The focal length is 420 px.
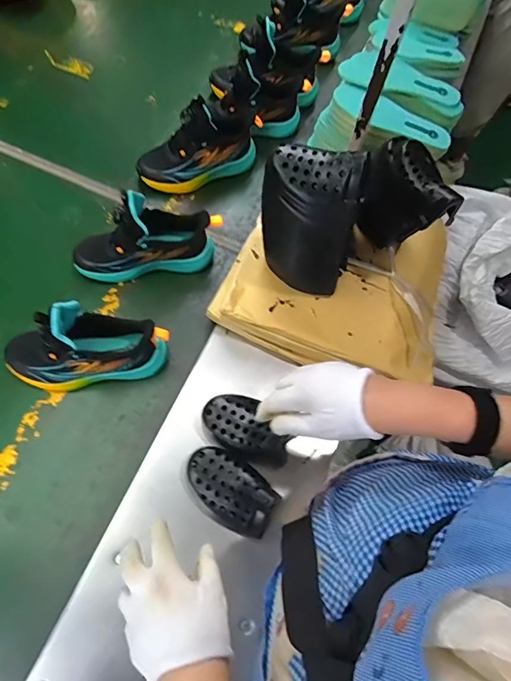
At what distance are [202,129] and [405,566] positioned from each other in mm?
677

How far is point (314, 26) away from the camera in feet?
2.845

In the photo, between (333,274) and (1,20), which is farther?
(1,20)

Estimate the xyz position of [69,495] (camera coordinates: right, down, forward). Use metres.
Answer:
(-0.250, 0.209, 0.568)

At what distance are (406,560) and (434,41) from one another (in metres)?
1.016

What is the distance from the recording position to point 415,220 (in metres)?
0.546

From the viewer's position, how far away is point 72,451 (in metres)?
0.588

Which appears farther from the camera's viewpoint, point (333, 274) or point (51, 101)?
point (51, 101)

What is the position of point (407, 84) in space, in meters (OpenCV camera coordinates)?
(0.253, -0.425, 0.701)

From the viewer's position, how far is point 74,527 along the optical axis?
0.556 m

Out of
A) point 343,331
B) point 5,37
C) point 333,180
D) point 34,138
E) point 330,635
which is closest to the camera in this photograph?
point 330,635

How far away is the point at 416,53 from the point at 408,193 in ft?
1.829

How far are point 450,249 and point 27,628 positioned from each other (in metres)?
0.956

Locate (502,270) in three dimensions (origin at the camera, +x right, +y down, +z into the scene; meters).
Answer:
(0.534, -0.151, 0.914)

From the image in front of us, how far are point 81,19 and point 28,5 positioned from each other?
117 millimetres

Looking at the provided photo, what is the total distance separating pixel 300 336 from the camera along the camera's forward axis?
60.9 centimetres

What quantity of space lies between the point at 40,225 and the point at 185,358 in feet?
1.190

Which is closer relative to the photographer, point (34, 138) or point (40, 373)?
point (40, 373)

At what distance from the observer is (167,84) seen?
864 mm

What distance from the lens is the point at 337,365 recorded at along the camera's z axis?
1.388 feet

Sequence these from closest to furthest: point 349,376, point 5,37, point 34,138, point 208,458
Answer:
point 349,376 → point 208,458 → point 34,138 → point 5,37

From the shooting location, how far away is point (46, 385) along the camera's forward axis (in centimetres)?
60.3

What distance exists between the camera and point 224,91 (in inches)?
32.81
